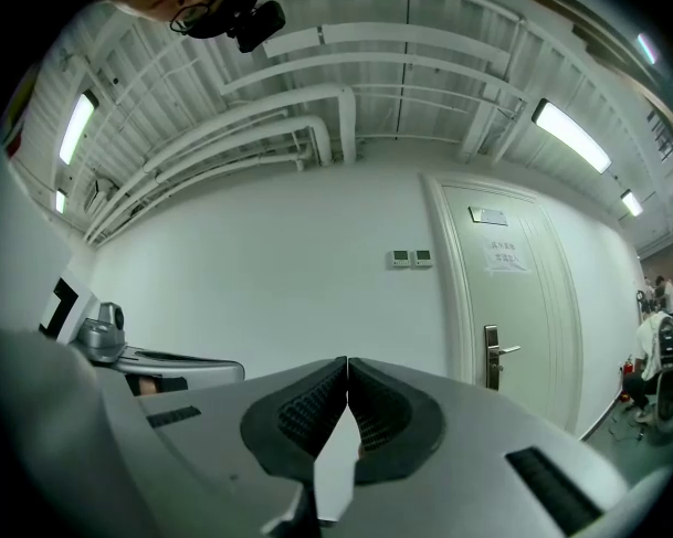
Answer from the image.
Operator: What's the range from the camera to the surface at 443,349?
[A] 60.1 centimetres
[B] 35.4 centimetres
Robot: [A] 60.1 centimetres
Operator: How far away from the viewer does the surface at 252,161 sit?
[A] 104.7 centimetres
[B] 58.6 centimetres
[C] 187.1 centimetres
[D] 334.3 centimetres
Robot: [A] 104.7 centimetres
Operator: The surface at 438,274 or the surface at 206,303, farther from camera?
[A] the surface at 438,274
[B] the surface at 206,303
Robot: [B] the surface at 206,303
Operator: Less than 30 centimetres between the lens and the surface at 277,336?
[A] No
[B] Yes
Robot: [A] No
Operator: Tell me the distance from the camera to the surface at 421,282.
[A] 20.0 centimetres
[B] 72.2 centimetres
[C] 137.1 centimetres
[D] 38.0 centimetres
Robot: [B] 72.2 centimetres
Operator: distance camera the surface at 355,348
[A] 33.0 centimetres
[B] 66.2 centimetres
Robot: [B] 66.2 centimetres
